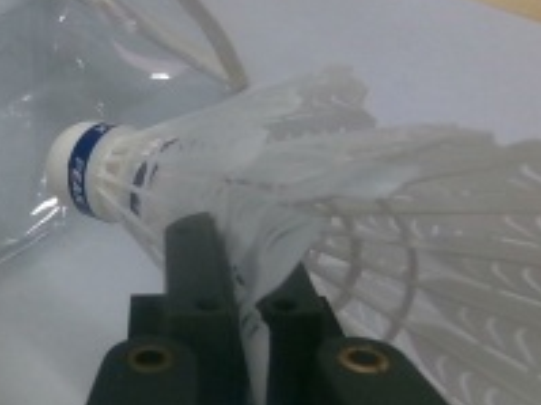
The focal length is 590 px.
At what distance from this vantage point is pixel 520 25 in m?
0.359

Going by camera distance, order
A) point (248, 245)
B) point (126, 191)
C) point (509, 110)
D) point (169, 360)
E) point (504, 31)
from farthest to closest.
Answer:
point (504, 31) → point (509, 110) → point (126, 191) → point (248, 245) → point (169, 360)

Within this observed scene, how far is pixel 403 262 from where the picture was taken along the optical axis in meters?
0.170

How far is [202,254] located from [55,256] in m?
0.204

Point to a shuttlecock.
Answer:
(300, 188)

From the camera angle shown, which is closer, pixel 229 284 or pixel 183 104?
pixel 229 284

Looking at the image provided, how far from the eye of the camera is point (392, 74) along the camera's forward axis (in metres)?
0.342

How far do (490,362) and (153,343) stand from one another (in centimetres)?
12.4

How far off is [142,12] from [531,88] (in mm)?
238

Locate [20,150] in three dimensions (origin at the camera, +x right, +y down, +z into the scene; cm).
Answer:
(-14.3, -3.0, 32.1)

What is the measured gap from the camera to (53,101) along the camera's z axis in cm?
34.7

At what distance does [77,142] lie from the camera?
0.175m

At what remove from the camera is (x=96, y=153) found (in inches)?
6.65

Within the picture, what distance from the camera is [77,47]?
379 millimetres

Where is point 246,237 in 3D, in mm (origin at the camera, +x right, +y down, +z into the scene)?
(-5, 6, 109)

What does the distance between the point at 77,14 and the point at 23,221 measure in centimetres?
18.2

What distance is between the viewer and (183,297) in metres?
0.082
